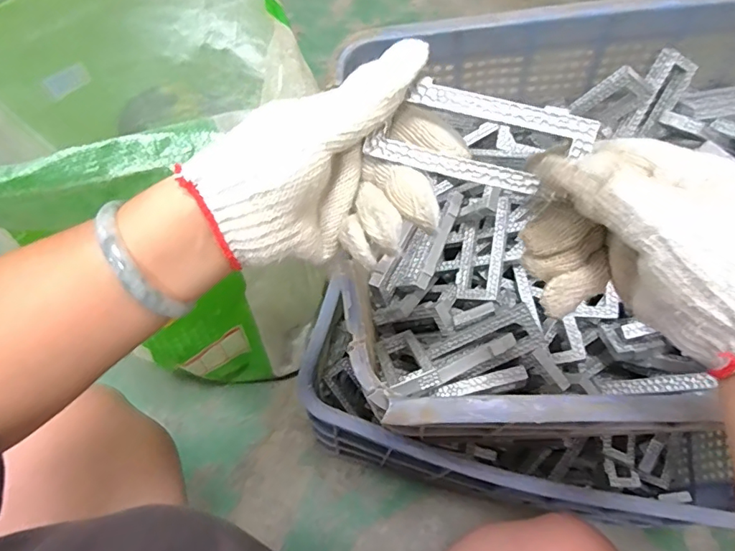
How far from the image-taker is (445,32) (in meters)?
0.463

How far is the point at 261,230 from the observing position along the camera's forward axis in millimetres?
250

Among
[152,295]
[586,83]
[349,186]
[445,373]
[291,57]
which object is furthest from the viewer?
[586,83]

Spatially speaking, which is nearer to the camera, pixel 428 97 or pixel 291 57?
pixel 428 97

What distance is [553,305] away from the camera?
0.908 ft

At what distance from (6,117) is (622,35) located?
53.9 centimetres

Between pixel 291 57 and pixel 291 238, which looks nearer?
pixel 291 238

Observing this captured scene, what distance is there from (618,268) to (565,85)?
12.63 inches

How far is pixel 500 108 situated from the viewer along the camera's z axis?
0.253 m

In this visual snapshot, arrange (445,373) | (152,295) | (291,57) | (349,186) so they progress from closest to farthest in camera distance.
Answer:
1. (152,295)
2. (349,186)
3. (291,57)
4. (445,373)

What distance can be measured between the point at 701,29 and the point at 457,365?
382 millimetres

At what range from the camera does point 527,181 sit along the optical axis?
254 millimetres

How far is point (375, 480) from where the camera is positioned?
2.528 feet

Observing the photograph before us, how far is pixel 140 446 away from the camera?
498 mm

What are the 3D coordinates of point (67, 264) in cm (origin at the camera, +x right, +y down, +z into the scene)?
(-14.4, -0.5, 24.2)

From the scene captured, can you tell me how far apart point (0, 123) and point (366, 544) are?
68.2 centimetres

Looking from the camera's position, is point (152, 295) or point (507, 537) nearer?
point (152, 295)

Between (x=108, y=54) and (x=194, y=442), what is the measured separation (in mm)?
564

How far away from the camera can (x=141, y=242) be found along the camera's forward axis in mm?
242

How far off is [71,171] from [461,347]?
1.143ft

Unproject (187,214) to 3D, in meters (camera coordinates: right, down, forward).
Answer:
(-0.087, -0.030, 0.245)

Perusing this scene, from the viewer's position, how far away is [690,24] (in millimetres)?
453

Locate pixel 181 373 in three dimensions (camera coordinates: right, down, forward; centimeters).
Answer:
(-30.5, 16.1, 82.8)
